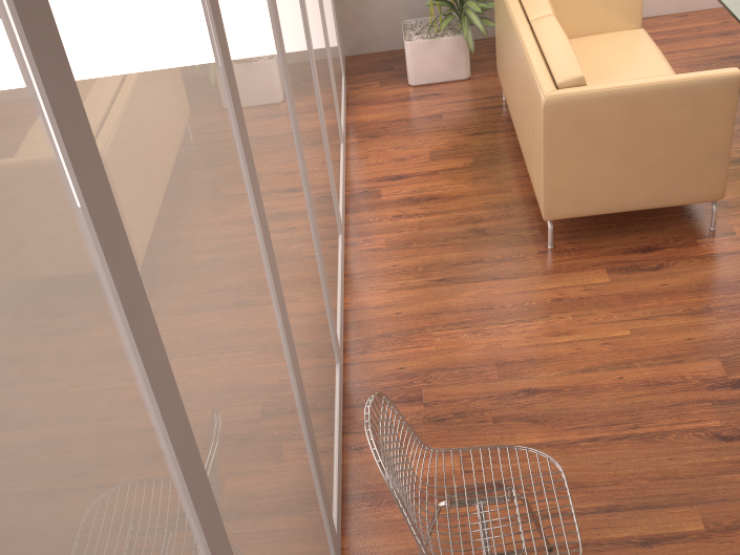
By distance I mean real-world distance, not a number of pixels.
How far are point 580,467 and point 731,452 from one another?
543 millimetres

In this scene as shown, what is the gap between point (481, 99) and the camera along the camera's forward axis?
6106 mm

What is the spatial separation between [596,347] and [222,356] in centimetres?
254

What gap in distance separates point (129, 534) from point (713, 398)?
9.81 ft

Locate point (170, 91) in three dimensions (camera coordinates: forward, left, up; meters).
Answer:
(1.59, 0.34, 0.31)

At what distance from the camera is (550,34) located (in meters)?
4.65

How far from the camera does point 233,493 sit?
1696mm

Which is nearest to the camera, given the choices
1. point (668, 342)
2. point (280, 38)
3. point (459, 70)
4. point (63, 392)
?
point (63, 392)

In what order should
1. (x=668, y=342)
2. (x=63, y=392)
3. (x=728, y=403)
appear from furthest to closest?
1. (x=668, y=342)
2. (x=728, y=403)
3. (x=63, y=392)

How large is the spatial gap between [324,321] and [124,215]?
232 cm

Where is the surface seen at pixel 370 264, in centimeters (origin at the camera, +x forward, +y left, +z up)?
(468, 0, 6)

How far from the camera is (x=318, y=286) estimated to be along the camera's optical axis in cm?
348

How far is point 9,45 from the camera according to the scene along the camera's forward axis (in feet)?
3.13

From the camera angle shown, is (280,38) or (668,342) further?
(668,342)

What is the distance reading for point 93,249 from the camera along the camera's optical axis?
44.2 inches

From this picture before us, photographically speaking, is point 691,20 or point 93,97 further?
point 691,20

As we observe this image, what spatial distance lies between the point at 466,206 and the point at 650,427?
186cm

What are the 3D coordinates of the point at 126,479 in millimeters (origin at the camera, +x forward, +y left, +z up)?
(1130, 303, -251)

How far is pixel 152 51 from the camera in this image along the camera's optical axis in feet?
4.95

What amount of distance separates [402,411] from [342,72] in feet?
10.6

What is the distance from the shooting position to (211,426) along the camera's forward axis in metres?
1.59

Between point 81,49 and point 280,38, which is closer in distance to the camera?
point 81,49

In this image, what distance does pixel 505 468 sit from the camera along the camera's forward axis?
11.3 feet
